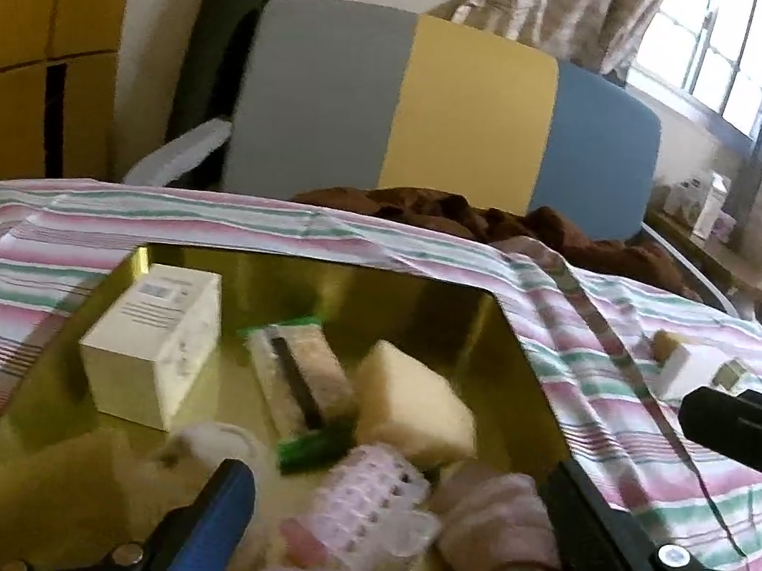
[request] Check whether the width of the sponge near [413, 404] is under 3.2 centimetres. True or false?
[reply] false
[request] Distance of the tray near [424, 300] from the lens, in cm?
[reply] Close to 32.9 centimetres.
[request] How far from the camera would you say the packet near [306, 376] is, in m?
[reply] Its depth is about 0.256 metres.
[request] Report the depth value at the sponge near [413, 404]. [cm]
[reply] Maybe 21.7 centimetres.
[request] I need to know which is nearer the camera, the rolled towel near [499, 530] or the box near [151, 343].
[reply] the rolled towel
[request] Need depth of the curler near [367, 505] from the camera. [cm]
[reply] 18.0 centimetres from the camera.
